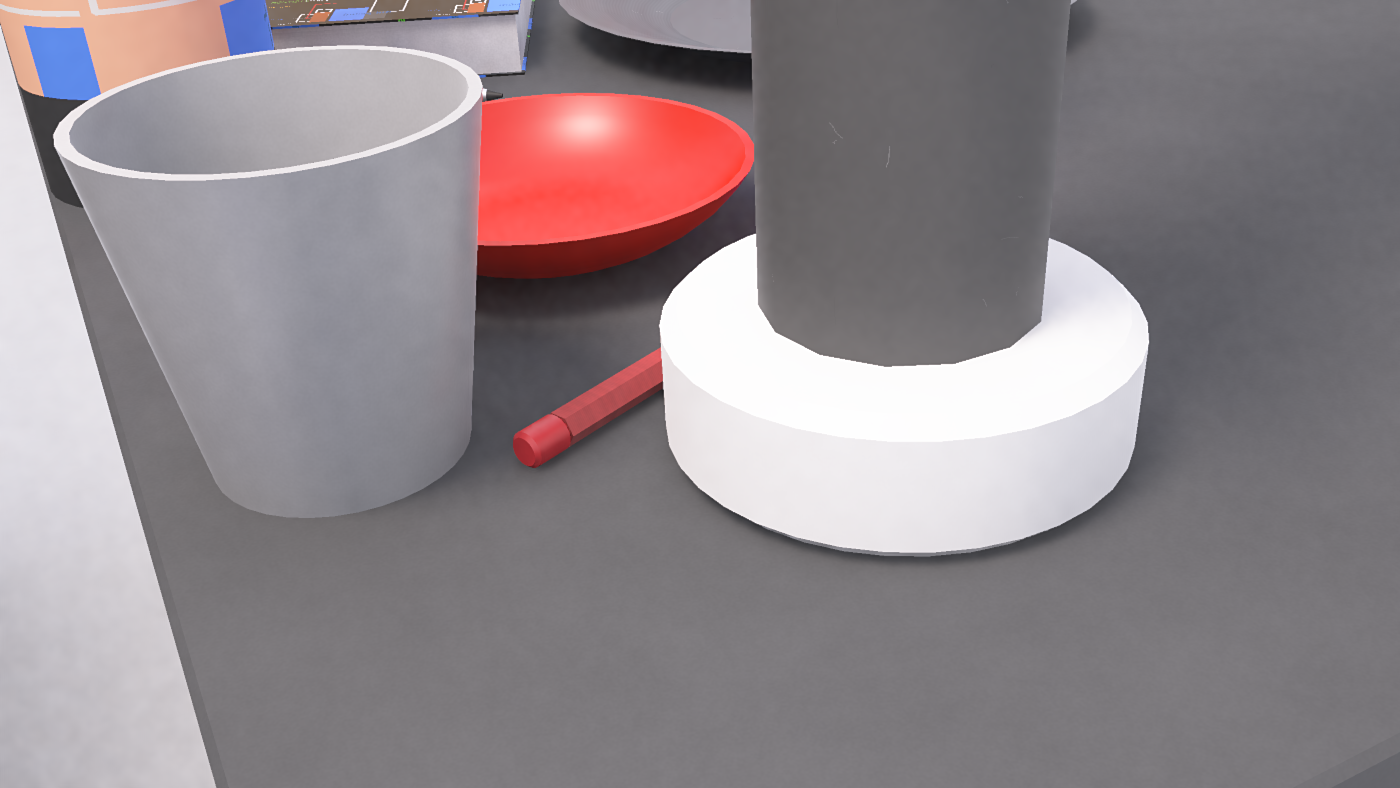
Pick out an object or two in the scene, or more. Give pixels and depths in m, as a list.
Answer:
- cup (300, 263): 0.268 m

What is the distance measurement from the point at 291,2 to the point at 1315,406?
1.550 ft

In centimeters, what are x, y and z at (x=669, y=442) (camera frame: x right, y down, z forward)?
(-0.7, 1.1, 32.1)

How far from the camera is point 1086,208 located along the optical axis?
0.44 m

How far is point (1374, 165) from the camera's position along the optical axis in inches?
18.30

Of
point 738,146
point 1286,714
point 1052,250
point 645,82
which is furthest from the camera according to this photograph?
point 645,82

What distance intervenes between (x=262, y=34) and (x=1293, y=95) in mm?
389

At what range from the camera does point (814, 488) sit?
0.28m

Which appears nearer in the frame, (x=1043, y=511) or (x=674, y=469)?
(x=1043, y=511)

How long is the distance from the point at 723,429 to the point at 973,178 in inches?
2.86

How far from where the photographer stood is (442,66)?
12.42 inches

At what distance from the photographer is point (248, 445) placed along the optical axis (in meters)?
0.30

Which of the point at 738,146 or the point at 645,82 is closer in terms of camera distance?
the point at 738,146

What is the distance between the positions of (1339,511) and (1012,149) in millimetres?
109

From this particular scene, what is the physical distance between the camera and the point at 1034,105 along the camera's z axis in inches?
10.50

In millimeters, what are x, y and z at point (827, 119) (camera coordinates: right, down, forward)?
(25, -53, 266)

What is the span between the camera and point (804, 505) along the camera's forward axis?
0.930 feet

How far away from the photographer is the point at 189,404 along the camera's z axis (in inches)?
11.78
